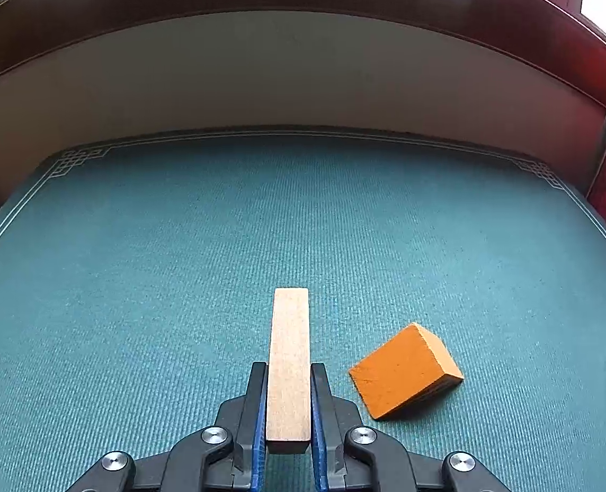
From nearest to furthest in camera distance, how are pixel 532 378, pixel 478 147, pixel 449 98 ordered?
pixel 532 378 < pixel 449 98 < pixel 478 147

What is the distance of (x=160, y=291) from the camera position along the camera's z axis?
18.6 centimetres

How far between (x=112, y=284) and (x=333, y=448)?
0.180m

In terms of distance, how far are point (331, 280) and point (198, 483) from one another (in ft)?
0.504

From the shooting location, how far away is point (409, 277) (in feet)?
0.674

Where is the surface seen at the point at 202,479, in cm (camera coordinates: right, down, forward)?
(-2.2, 5.1, 5.6)

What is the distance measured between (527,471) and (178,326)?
20.8 cm

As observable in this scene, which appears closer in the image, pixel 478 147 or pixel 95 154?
pixel 95 154

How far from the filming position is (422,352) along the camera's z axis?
0.434 feet

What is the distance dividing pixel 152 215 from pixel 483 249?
268mm

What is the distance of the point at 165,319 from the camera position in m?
0.170

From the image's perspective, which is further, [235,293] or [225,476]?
[235,293]

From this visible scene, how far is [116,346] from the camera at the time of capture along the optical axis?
0.503 ft

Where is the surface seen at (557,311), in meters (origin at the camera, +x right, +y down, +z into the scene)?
(0.195, 0.041, 0.189)

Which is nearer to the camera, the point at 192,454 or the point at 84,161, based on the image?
the point at 192,454

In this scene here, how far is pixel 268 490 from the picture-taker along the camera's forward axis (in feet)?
0.349

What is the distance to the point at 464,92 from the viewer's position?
0.365 meters

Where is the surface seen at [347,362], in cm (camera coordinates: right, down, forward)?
(2.3, 5.9, 15.7)

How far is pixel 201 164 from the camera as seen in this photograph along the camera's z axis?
30.9cm

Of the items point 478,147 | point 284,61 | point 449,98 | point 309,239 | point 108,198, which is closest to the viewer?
point 309,239

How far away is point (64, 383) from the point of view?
0.430ft

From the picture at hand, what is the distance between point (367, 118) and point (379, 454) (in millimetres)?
400

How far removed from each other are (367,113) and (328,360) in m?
0.335
